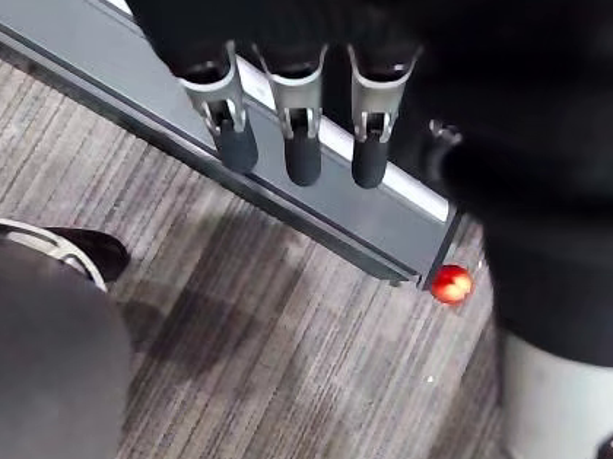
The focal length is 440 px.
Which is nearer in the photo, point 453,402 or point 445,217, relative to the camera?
point 445,217

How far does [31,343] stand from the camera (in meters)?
0.132

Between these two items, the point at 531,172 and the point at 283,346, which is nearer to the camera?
the point at 531,172

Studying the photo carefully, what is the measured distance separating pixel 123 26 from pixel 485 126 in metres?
0.455

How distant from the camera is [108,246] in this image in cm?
53.3

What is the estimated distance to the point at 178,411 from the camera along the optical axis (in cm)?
55.8

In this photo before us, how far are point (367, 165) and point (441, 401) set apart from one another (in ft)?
1.842

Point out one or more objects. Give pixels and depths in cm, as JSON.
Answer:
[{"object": "small red ball", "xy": [451, 284], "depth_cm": 60.1}]

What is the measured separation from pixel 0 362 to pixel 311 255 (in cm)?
50.1

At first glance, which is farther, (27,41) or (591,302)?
(27,41)

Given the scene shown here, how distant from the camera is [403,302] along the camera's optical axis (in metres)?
0.632

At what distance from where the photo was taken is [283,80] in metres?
0.147

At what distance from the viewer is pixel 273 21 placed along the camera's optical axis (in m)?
0.084

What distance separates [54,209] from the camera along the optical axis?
549 millimetres

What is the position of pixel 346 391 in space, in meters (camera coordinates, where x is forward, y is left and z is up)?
(0.603, -0.057, -0.230)

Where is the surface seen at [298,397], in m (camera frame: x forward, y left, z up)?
(0.590, 0.011, -0.231)

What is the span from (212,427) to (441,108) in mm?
586

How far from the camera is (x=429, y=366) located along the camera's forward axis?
2.077 feet
